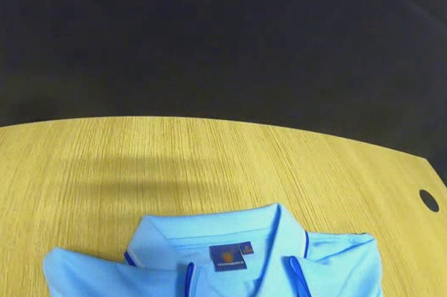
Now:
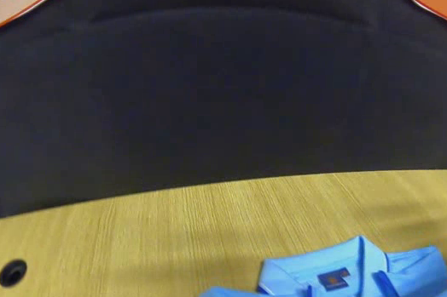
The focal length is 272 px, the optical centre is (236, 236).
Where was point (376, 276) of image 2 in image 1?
[287, 261]
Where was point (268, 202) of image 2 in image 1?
[176, 145]
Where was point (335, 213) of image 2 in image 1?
[257, 170]
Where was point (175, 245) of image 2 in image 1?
[47, 185]
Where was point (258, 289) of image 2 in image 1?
[125, 257]
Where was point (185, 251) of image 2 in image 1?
[55, 193]
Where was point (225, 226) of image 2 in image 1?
[112, 167]
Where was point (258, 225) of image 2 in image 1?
[151, 171]
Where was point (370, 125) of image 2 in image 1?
[327, 73]
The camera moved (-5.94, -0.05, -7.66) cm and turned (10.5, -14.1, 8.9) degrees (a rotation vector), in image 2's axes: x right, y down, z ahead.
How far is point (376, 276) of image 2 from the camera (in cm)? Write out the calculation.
In image 1: (287, 261)
Lens distortion: too large to triangulate
Estimated depth ≈ 30.5 cm
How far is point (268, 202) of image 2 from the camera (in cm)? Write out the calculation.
In image 1: (176, 145)
Lens distortion: too large to triangulate
Estimated depth ≈ 42.5 cm
